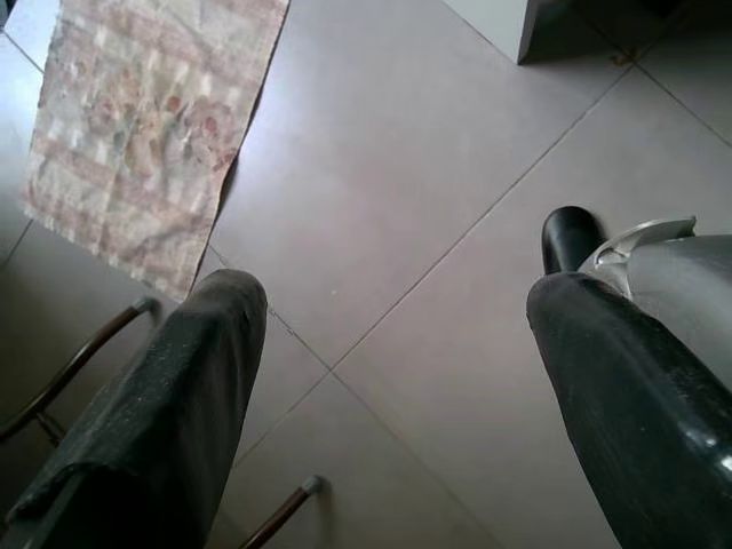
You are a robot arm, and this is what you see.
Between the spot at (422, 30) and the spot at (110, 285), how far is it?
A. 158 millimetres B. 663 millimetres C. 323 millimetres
B

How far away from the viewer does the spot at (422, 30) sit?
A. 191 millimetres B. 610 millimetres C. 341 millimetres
B

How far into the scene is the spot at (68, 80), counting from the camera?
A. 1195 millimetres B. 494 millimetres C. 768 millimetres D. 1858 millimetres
C

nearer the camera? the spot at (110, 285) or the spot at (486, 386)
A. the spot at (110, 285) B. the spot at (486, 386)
B

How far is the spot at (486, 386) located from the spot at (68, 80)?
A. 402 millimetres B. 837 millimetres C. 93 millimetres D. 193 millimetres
B

